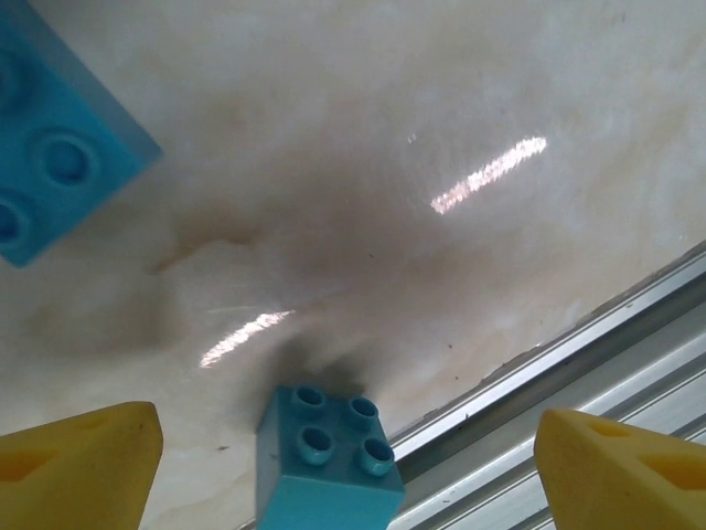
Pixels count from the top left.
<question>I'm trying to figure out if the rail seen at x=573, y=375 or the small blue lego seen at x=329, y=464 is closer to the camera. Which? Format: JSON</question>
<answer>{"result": "small blue lego"}</answer>
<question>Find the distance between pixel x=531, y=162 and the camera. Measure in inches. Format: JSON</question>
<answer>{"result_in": 4.4}</answer>
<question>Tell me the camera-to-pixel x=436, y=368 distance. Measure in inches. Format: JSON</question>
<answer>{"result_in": 5.1}</answer>
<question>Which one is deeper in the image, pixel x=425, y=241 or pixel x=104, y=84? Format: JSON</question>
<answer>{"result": "pixel x=425, y=241"}</answer>
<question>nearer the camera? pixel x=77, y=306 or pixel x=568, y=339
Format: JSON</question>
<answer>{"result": "pixel x=77, y=306"}</answer>
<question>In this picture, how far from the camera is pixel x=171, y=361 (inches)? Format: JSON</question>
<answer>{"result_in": 4.5}</answer>
